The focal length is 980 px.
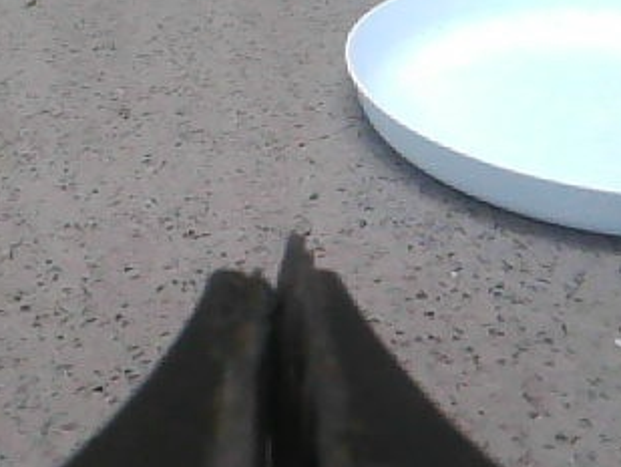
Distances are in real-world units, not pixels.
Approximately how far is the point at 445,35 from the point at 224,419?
32.5cm

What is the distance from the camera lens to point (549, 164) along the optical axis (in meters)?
0.31

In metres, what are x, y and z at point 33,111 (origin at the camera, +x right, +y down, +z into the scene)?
(-0.097, -0.042, 0.338)

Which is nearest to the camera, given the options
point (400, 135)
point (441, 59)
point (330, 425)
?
point (330, 425)

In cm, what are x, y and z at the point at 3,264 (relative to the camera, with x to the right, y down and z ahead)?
(-8.1, 0.8, 26.1)

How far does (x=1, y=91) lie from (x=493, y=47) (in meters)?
0.19

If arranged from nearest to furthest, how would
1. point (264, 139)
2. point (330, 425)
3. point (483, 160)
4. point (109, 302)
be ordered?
point (330, 425), point (109, 302), point (483, 160), point (264, 139)

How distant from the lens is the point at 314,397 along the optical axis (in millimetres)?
92

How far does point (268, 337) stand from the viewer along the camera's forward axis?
0.354ft

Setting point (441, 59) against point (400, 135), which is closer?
point (400, 135)

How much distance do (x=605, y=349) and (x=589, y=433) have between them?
0.03 meters

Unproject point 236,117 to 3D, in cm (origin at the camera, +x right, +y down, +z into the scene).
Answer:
(-2.6, -4.0, 33.7)

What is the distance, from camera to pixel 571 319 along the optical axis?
24.8cm

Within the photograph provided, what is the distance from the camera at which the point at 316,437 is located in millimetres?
87

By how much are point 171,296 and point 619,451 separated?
0.11 m

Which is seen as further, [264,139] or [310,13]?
[310,13]

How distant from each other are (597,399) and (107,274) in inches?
4.84

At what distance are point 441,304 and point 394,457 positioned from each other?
17.3 centimetres

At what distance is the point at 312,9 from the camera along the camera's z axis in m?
0.43

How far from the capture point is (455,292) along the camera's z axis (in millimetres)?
255

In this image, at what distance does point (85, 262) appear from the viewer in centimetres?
26.3

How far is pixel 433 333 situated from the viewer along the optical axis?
0.794 ft

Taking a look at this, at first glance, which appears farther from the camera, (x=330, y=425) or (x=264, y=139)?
(x=264, y=139)
